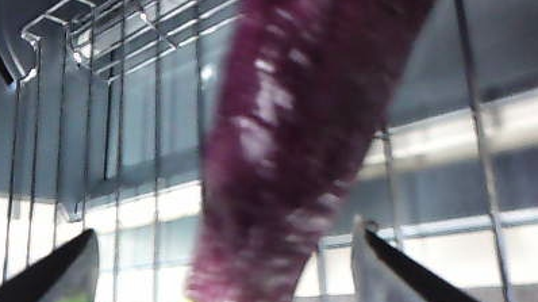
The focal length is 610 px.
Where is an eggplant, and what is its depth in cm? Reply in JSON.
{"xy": [323, 60], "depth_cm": 13.1}
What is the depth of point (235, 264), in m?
0.142
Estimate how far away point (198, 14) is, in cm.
30.9
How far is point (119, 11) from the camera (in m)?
0.340
